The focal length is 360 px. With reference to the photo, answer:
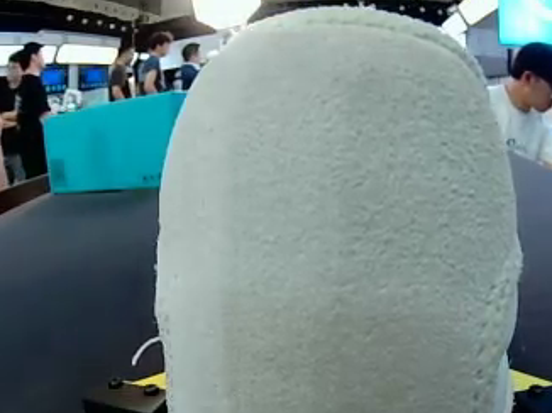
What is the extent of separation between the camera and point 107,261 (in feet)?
0.915

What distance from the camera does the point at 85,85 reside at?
575.4 cm

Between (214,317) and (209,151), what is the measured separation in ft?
0.080

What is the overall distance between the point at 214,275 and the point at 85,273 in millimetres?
260

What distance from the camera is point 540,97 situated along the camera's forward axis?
3.385 feet

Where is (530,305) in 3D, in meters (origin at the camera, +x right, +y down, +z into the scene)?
(0.148, 0.058, 0.166)

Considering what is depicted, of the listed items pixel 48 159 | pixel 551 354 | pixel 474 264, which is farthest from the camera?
pixel 48 159

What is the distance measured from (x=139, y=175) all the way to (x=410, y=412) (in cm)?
53.6

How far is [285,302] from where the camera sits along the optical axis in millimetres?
47

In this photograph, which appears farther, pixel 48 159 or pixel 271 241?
pixel 48 159

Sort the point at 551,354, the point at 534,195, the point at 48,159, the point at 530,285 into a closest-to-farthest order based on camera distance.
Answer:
1. the point at 551,354
2. the point at 530,285
3. the point at 534,195
4. the point at 48,159

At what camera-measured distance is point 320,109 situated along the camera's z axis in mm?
48

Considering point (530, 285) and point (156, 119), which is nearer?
point (530, 285)

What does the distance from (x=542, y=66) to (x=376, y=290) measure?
4.553 ft

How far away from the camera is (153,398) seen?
7.4 cm

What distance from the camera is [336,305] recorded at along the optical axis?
1.79 inches

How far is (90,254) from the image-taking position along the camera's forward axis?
29.6cm

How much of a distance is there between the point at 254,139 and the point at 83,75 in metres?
7.196

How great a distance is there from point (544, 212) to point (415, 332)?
1.298ft

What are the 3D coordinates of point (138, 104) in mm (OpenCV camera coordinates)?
(-207, -149, 486)

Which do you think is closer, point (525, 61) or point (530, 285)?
point (530, 285)

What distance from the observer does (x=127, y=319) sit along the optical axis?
197 mm

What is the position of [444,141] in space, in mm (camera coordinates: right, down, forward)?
(23, -9, 45)
